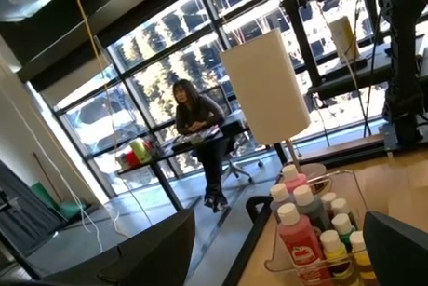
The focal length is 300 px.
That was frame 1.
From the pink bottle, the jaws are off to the left as seen in the photo.
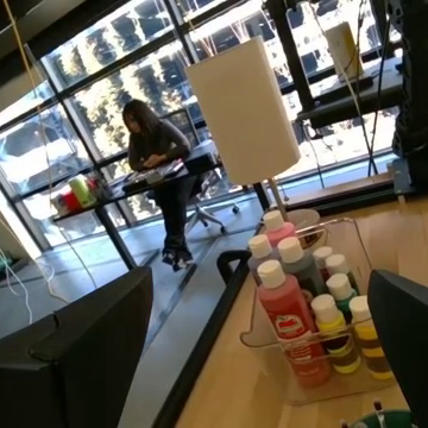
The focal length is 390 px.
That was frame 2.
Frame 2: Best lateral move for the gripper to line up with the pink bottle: right.
